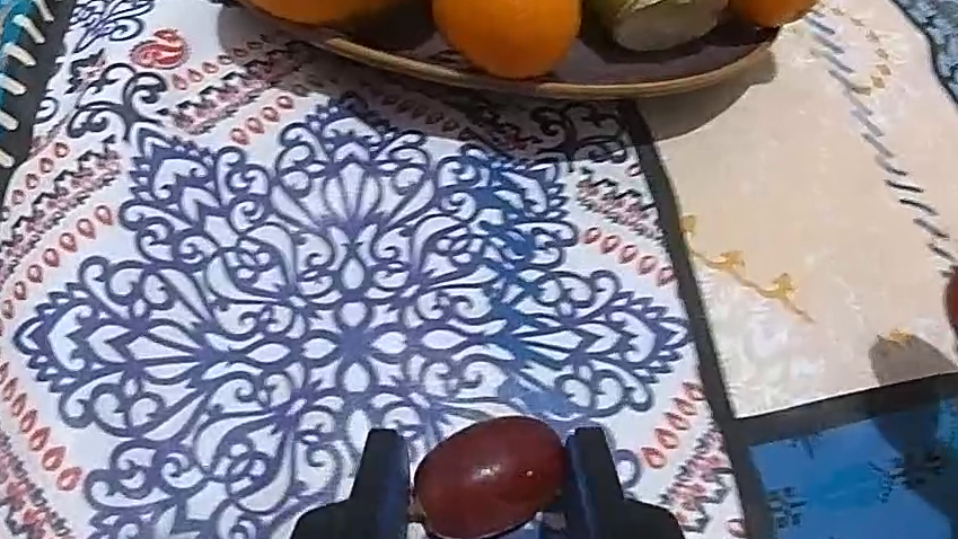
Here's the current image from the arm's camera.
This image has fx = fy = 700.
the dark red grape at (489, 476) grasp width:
3 centimetres.
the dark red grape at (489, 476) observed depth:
11 centimetres.
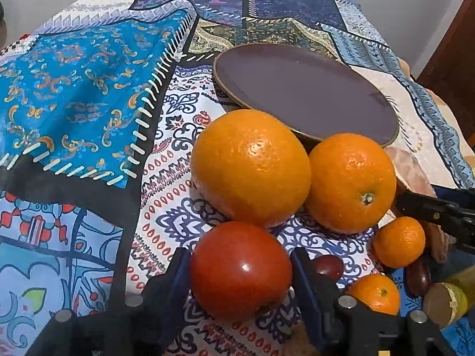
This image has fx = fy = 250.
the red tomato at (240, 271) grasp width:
4 centimetres.
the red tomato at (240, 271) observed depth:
9 centimetres.
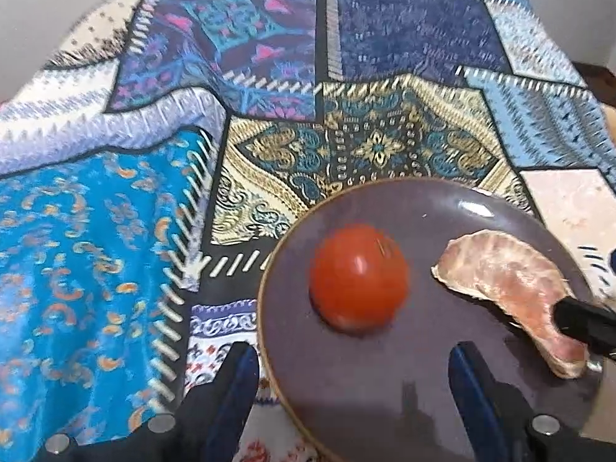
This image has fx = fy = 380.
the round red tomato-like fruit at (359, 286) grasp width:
5 centimetres.
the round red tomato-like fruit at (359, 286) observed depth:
17 centimetres.
